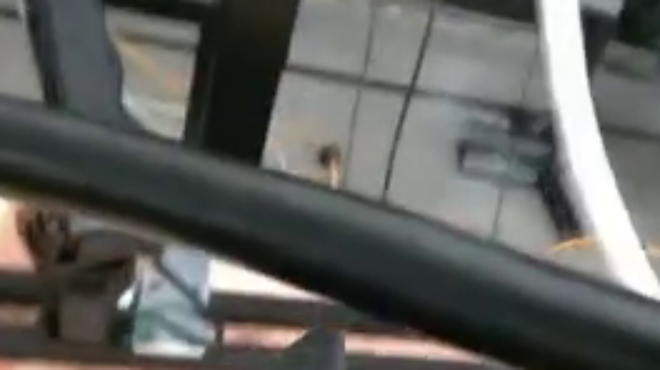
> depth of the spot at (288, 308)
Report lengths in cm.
64.2
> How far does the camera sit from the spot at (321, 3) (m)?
3.324
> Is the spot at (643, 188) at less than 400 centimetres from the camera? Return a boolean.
true
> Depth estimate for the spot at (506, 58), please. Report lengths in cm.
324.9
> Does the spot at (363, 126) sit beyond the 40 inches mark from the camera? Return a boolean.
true
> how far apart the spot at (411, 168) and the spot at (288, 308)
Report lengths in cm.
179.3
